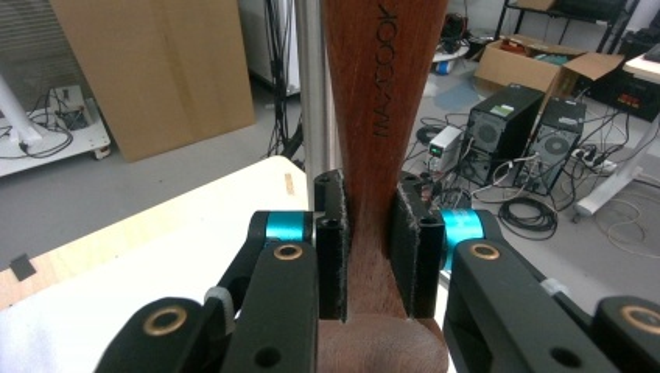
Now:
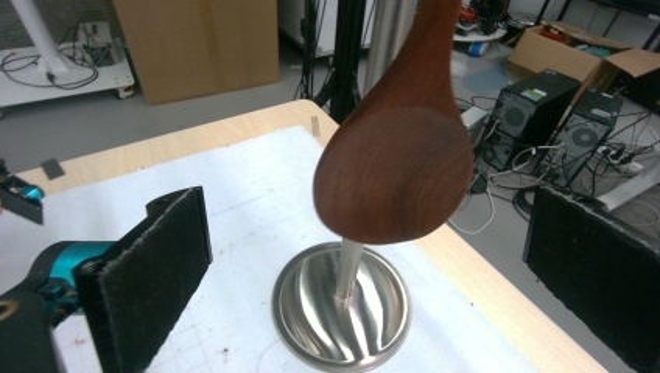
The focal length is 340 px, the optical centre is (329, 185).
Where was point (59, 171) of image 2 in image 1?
[30, 270]
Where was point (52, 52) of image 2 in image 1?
[23, 121]
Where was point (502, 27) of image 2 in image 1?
[464, 44]
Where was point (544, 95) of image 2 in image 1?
[511, 110]
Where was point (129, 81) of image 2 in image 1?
[105, 141]
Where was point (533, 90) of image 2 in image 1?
[501, 107]
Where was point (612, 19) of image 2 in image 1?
[564, 27]
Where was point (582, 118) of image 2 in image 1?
[551, 128]
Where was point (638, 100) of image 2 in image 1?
[602, 99]
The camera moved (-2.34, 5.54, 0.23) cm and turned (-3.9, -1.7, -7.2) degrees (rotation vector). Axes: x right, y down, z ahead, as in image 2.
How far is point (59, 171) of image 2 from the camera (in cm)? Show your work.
Match in image 1: (30, 270)
Lens distortion: small
Corrected for the turn = (30, 270) rotated by (3.9, 1.7, 7.2) degrees = (44, 208)
Shift in y = 208 - 171 = 37 px
Pixels from centre = 208 - 185 = 23 px
Depth = (focal length * move down - pixels from centre * move ahead) / shift = (340 * 5.54 - 23 * 0.23) / 37 = (1883.6 - 5.29) / 37 = 1878.31 / 37 = 50.8 cm
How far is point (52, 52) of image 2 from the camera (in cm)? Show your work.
Match in image 1: (23, 121)
Lens distortion: small
Corrected for the turn = (23, 121) rotated by (3.9, 1.7, 7.2) degrees = (47, 61)
Shift in y = 61 - 52 = 9 px, too small to triangulate
Depth ~ 168.6 cm
